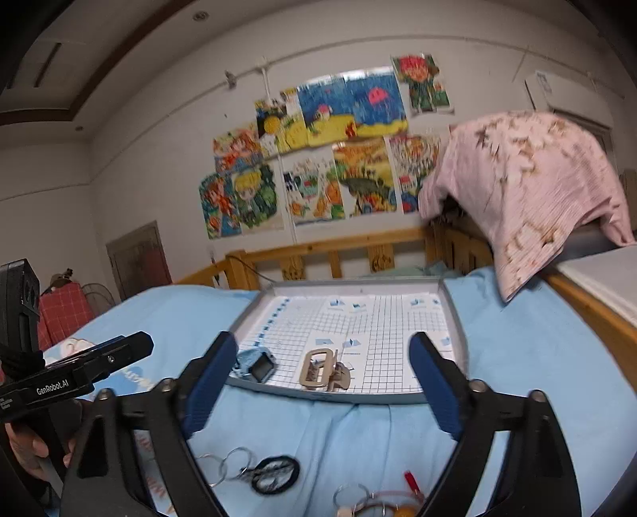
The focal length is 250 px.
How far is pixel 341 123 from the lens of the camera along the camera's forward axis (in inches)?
40.29

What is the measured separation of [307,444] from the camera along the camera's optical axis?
8.00 inches

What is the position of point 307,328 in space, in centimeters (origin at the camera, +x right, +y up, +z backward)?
(-2.1, -9.9, -39.3)

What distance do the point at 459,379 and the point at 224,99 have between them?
1561 millimetres

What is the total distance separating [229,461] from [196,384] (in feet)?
0.69

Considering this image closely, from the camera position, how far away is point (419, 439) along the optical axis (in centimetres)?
17.5

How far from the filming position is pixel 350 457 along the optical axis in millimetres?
180

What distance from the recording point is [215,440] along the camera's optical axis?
8.49 inches

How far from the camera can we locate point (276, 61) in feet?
3.18

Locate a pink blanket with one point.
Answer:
(525, 187)

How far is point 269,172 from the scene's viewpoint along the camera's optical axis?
1168 millimetres

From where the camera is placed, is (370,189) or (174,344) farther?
(370,189)

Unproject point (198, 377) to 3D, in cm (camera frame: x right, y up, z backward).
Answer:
(-4.3, -3.9, -7.3)

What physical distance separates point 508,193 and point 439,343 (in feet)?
0.91

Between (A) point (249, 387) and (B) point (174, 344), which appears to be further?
(B) point (174, 344)

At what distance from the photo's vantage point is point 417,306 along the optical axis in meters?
0.39

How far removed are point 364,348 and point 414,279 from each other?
17.3 cm

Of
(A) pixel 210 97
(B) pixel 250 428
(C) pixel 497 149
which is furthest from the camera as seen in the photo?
(A) pixel 210 97
